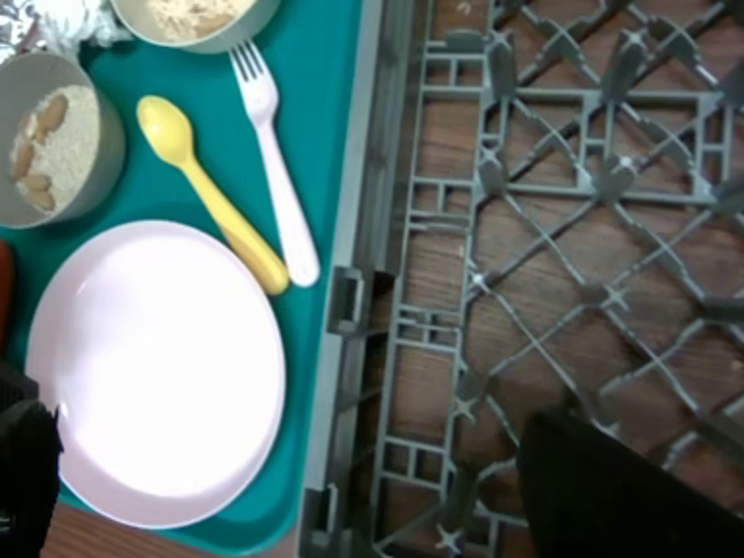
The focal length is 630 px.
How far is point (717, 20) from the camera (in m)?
0.320
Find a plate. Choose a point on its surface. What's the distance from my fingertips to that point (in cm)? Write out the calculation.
Where the fingertips would meet: pixel (285, 437), depth ≈ 9.5 cm
Plate: pixel (157, 351), depth ≈ 40.5 cm
Forward = object depth − fingertip depth = 40.5 − 9.5 = 31.0 cm
Right of the fingertips ≈ -8.3 cm
Down from the fingertips ≈ 5.9 cm
Straight-line distance = √(forward² + right² + down²) = √(31.0² + (-8.3)² + 5.9²) = 32.6 cm
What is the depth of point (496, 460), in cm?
32.2
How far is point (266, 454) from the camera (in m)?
0.354
